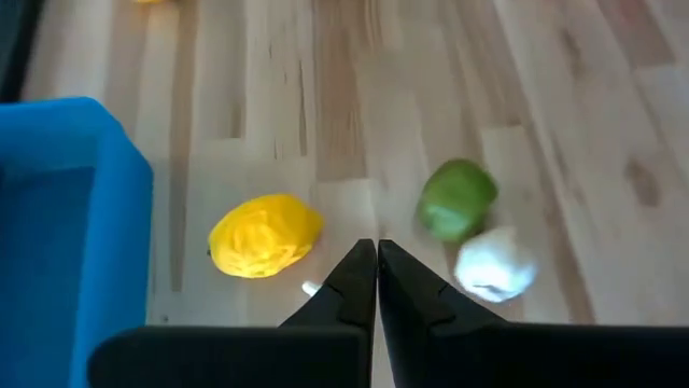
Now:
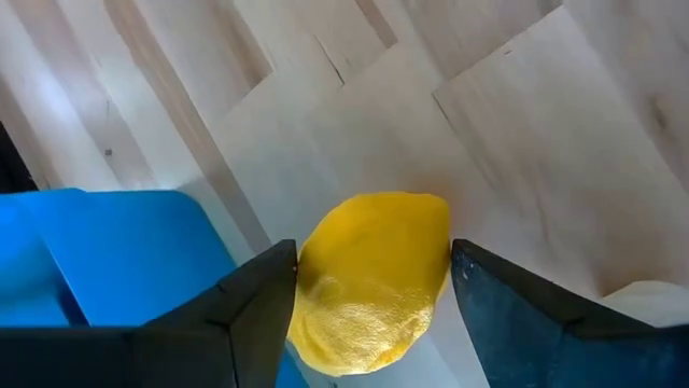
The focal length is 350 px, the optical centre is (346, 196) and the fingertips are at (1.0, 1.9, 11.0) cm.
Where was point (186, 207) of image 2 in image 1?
[147, 168]
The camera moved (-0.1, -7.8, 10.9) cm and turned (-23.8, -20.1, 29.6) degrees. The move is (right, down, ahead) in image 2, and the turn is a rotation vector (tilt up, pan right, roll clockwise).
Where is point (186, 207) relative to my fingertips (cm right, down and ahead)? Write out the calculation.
In image 1: (147, 168)
Lens distortion: small
With the camera's turn undone = (147, 168) rotated by (23.8, 20.1, -29.6) degrees = (252, 98)
Parallax in y = 98 − 207 = -109 px
Pixels from centre = 98 − 196 = -98 px
Depth = (focal length × move down − pixels from centre × move ahead) / parallax = (350 × (-7.8) − (-98) × 10.9) / (-109) = (-2730 − (-1068.2)) / (-109) = -1661.8 / (-109) = 15.2 cm
Right of the camera = (x − centre x) × depth / focal length = (186 − 346) × 15.2 / 350 = -6.9 cm
Down from the camera = (y − centre y) × depth / focal length = (207 − 196) × 15.2 / 350 = 0.5 cm
Offset = (right, down, depth) − fingertips = (-6.9, 0.5, 15.2) − (1.0, 1.9, 11.0) = (-7.9, -1.4, 4.2) cm
If I closed now, would that point be between the fingertips? no
